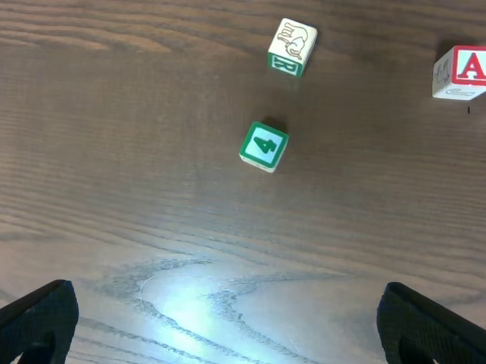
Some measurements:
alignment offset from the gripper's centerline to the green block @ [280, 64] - right by 0.047 metres; up by 0.041 metres
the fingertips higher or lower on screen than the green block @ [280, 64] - lower
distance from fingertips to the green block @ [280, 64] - 0.225 metres
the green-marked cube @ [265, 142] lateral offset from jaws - right by 0.032 metres
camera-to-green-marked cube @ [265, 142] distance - 0.254 metres
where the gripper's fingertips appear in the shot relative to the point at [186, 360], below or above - above
